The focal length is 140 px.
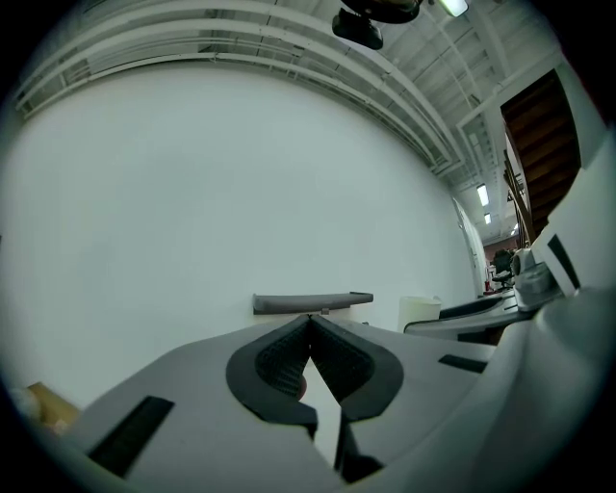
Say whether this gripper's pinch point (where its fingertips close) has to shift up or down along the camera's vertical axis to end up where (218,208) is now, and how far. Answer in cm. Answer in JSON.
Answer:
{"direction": "up", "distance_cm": 15.2}

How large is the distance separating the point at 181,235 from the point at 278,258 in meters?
0.256

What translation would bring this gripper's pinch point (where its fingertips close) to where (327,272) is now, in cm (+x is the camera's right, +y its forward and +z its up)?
(4.6, 32.3, -3.1)

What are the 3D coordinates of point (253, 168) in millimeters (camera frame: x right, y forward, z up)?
(-186, 429, 256)

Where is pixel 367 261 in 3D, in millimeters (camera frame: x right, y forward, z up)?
(214, 520, -61)

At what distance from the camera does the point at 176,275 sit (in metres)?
0.260

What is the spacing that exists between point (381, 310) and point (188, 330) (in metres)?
0.597

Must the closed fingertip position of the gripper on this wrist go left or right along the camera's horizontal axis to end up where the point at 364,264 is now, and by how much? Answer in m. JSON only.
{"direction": "right", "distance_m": 0.191}

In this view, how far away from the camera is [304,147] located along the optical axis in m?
0.568

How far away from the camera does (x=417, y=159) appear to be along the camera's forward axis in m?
1.438

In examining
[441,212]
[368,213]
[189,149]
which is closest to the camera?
[189,149]

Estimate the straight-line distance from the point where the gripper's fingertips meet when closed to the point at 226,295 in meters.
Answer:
0.284

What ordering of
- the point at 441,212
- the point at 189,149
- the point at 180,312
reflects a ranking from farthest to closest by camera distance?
the point at 441,212, the point at 189,149, the point at 180,312

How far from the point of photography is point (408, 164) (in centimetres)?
116.9

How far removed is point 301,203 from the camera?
468 millimetres

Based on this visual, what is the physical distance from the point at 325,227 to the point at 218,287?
357mm

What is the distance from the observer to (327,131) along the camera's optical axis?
0.701 metres

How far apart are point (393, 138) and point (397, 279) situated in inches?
62.45

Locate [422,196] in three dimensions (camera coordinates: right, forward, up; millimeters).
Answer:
(980, 1050, 423)

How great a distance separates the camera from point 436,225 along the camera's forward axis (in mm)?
1028

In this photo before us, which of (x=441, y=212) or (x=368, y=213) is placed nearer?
(x=368, y=213)

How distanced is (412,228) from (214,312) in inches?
39.64

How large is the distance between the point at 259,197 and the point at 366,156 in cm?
75.3

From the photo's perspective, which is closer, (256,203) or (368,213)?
(256,203)

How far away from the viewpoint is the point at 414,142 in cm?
134.7

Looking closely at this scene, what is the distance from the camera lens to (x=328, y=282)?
0.424 m
